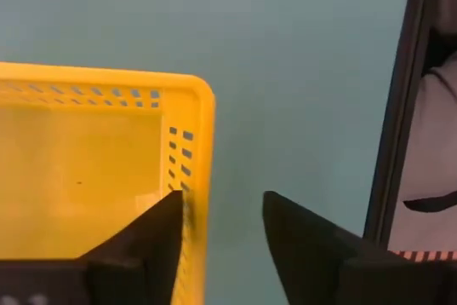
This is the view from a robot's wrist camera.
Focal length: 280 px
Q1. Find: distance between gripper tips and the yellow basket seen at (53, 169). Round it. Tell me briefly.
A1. From the fingertips, the distance to the yellow basket seen at (53, 169) comes to 10 cm.

